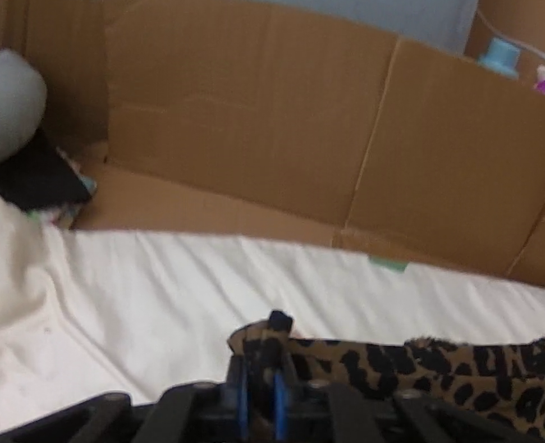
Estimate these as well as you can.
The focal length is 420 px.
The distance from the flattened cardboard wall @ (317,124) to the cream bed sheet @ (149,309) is 24.8 centimetres.
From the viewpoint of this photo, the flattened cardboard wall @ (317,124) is 41.6 centimetres away.
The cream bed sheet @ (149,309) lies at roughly 30.3 centimetres from the camera.
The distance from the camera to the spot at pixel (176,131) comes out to 43.7 centimetres.
